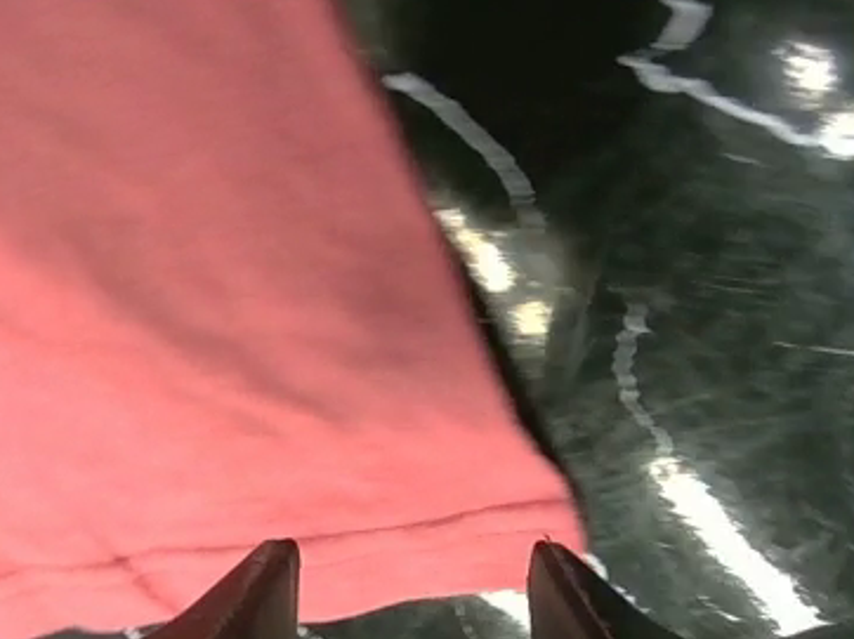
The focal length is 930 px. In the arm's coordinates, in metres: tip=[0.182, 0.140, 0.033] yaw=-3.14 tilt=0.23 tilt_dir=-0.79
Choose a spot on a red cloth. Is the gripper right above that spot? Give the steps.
Red cloth: at (60, 284)
Going straight down, the gripper lands at: (436, 454)
Error right in the picture ≈ -0.063 m
Error up in the picture ≈ 0.032 m
Picture right, in the arm's axes = (cos(yaw), sin(yaw)) = (cos(-3.14), sin(-3.14)) = (-1.000, -0.002)
Picture up, in the arm's axes = (-sin(yaw), cos(yaw)) = (0.002, -1.000)
Move = error right × picture right + error up × picture up = -0.063 × (-1.000, -0.002) + 0.032 × (0.002, -1.000) = (0.063, -0.032) m
Goal = tip + move = (0.182, 0.140) + (0.063, -0.032) = (0.245, 0.108) m
Distance to move = √(0.063² + (-0.032)²) = 0.071 m
Lined up (within 0.02 m)? 0.071 ≥ 0.02, so no
